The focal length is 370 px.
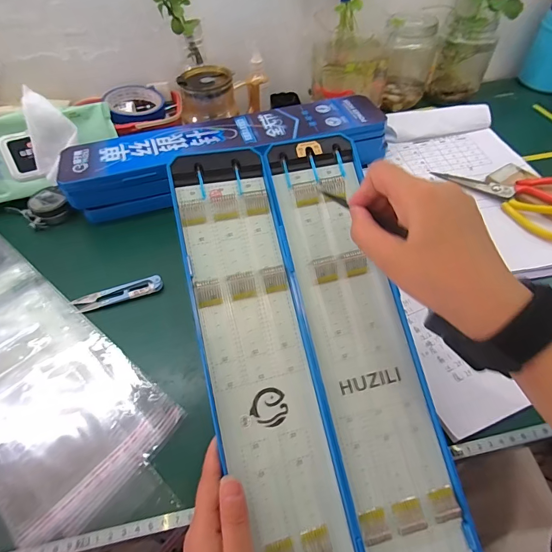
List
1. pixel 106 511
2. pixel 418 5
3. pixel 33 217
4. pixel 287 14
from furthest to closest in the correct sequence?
pixel 418 5
pixel 287 14
pixel 33 217
pixel 106 511

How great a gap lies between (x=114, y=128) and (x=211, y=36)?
20.7cm

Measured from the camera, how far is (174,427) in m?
0.319

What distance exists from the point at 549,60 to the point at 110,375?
91.5 centimetres

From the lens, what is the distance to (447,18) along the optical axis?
619 millimetres

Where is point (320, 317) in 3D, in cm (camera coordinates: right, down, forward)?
(3.7, 3.5, 32.3)

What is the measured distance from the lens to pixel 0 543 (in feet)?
0.905

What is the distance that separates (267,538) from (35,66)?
0.688 m

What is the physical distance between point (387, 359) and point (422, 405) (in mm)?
45

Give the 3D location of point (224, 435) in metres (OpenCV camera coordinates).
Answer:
(-0.040, 0.121, 0.287)

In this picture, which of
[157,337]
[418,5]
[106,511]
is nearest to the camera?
[106,511]

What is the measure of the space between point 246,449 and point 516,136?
741 millimetres

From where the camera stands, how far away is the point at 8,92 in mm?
554

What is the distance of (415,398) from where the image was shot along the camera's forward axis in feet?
1.046

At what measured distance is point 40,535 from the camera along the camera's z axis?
0.915ft

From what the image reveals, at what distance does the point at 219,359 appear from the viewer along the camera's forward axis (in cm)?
29.8

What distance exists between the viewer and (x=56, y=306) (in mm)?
401

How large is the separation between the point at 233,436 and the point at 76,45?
0.605 metres

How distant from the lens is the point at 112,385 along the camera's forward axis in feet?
1.137

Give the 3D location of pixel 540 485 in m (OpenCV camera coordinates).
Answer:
(0.259, 0.205, 0.386)

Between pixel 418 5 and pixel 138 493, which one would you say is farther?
pixel 418 5

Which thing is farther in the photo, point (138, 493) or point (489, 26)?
point (489, 26)

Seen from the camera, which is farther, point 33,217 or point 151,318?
point 33,217
